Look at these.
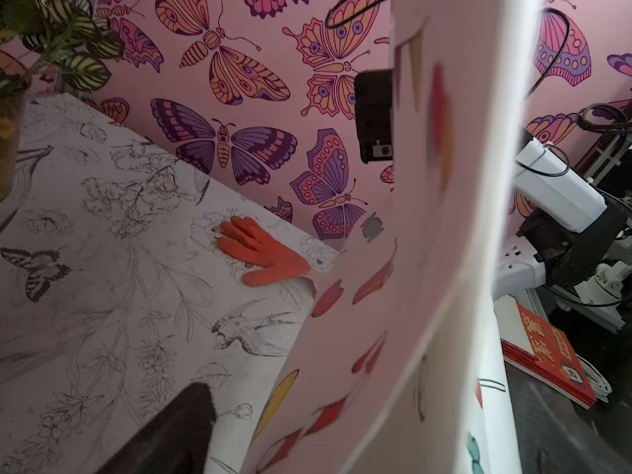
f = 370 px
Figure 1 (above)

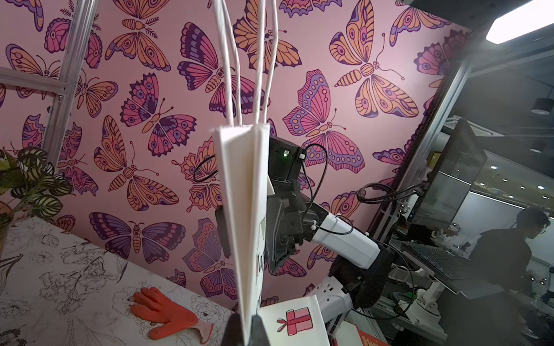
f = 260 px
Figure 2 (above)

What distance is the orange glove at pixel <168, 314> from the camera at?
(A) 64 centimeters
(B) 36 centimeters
A
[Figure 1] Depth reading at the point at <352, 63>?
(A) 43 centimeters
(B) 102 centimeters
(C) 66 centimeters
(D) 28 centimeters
C
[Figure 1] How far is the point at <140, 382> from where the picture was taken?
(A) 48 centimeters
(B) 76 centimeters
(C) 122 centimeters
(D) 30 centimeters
A
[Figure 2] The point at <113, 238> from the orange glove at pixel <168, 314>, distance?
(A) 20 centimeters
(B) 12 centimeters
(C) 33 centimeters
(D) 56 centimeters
C
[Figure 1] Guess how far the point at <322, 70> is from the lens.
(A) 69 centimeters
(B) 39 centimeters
A
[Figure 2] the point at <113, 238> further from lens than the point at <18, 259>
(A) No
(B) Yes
B
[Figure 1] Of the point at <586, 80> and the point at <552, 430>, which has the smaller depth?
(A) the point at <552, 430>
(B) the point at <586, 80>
A
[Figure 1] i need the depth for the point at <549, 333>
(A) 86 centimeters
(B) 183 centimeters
A
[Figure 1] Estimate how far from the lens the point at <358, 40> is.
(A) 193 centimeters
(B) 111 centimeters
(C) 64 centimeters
C
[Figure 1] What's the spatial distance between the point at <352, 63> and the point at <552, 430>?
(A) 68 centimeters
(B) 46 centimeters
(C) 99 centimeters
A
